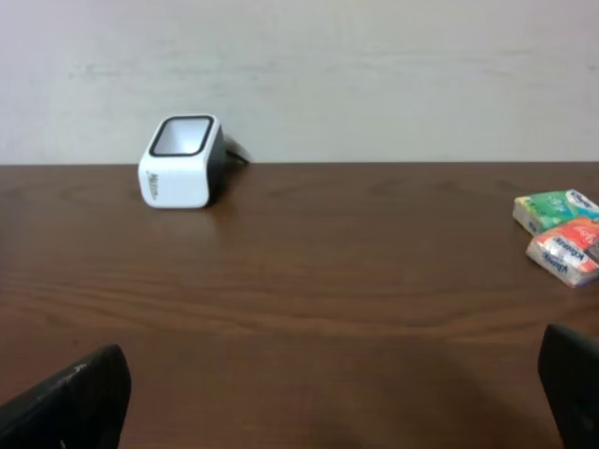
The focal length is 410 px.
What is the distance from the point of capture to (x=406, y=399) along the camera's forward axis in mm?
266

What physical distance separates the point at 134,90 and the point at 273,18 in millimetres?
232

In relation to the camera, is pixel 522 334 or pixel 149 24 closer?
pixel 522 334

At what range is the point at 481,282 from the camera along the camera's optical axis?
35.8 centimetres

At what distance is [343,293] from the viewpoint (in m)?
0.362

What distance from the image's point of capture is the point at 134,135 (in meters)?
0.636

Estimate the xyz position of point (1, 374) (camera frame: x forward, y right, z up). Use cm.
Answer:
(31.6, -22.4, -11.3)

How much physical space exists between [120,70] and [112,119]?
0.078 m

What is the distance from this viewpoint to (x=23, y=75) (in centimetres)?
61.0

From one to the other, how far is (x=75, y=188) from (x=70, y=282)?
0.239 m

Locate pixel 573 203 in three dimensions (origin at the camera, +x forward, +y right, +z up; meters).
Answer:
(0.409, 0.289, 0.022)

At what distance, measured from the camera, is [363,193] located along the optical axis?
524 mm

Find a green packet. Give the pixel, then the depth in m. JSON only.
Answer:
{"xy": [560, 208], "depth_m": 0.402}

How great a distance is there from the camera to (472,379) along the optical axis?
27.4 centimetres

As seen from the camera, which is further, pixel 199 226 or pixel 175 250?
pixel 199 226

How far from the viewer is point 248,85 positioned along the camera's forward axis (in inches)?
22.36

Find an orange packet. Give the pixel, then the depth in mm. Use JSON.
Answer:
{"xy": [565, 250], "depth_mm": 349}

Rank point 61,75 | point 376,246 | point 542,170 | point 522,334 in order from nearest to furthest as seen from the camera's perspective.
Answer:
point 522,334
point 376,246
point 542,170
point 61,75

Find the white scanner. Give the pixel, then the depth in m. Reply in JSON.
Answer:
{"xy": [182, 161], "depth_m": 0.487}

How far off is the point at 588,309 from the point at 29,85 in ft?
2.482
